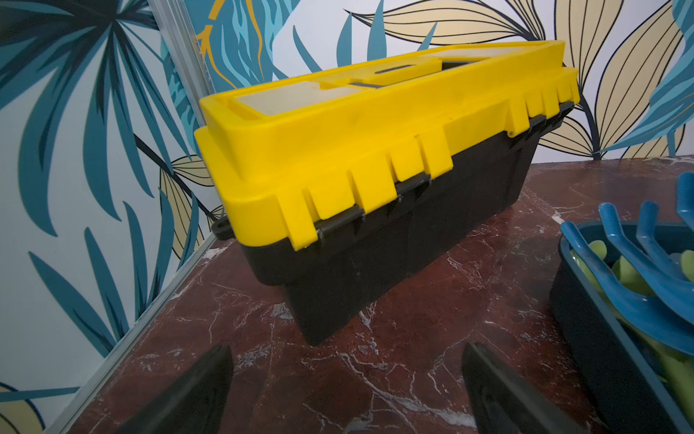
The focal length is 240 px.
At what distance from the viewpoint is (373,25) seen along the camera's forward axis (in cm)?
35.8

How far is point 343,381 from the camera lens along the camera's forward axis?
192 millimetres

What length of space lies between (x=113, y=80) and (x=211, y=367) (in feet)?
1.254

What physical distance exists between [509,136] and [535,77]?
0.195ft

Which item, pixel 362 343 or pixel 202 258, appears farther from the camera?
pixel 202 258

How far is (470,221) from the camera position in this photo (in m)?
0.281

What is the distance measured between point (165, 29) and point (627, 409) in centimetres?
61.3

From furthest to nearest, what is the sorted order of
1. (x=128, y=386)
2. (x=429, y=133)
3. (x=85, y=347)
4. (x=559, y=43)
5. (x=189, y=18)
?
(x=189, y=18) → (x=85, y=347) → (x=559, y=43) → (x=128, y=386) → (x=429, y=133)

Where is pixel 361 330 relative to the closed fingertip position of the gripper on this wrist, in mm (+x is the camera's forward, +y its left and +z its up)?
(128, -14, -48)

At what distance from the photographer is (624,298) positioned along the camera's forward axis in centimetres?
15.1

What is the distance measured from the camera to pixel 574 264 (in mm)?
176

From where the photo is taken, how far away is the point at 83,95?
10.56 inches

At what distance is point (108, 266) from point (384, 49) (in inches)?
18.02

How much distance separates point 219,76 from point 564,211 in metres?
0.560

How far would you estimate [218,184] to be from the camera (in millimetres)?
129

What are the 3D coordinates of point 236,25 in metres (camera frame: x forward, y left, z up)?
(0.377, 0.171, 0.278)

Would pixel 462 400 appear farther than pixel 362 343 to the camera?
No

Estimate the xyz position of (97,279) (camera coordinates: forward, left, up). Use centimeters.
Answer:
(27.7, 28.5, -6.8)

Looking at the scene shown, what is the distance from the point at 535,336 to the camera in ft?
0.667

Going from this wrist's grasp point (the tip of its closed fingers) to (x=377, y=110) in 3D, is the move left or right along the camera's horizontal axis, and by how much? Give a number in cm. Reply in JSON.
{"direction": "right", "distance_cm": 1.8}

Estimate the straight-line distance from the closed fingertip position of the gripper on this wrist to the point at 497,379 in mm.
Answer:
51

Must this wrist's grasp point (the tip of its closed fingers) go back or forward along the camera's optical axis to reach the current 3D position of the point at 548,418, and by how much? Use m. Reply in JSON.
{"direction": "back", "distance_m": 0.036}

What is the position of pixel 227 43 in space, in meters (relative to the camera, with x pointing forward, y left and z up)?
(0.391, 0.193, 0.260)

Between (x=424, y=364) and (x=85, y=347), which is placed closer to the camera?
(x=424, y=364)

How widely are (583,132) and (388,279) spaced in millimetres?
426

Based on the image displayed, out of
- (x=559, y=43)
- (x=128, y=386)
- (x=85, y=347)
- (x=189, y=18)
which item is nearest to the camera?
(x=128, y=386)

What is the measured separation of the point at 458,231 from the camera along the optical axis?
274 mm
